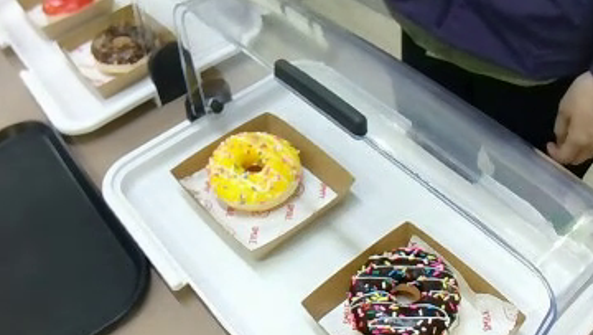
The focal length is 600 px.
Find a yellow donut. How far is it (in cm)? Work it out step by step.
Location: (256, 167)
Edge pixels: (208, 171), (300, 171)
Apparent span = 300 − 208 = 92 px
Real span ≈ 8.7 cm
Distance from the camera = focal length × real span / apparent span = 600 × 8.7 / 92 = 56.7 cm
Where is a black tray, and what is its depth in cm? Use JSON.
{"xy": [14, 266], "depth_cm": 57.7}
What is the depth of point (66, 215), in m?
0.613
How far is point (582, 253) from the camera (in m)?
0.380
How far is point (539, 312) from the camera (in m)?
0.455
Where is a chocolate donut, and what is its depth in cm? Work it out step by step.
Location: (406, 297)
Edge pixels: (348, 314), (457, 283)
Apparent span = √((457 − 348)² + (314 − 283)²) = 113 px
Real span ≈ 9.3 cm
Distance from the camera = focal length × real span / apparent span = 600 × 9.3 / 113 = 49.4 cm
